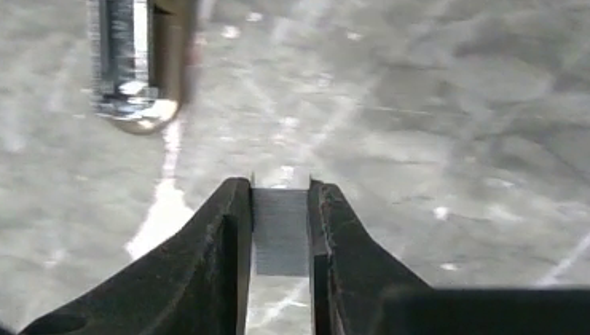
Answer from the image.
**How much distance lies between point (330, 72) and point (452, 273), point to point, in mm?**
72 millimeters

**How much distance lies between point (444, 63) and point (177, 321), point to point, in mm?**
133 millimeters

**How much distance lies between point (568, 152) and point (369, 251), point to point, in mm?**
110 millimeters

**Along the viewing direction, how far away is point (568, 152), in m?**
0.192 meters

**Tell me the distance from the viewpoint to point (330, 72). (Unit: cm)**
19.9 centimeters

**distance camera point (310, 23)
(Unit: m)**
0.195 meters

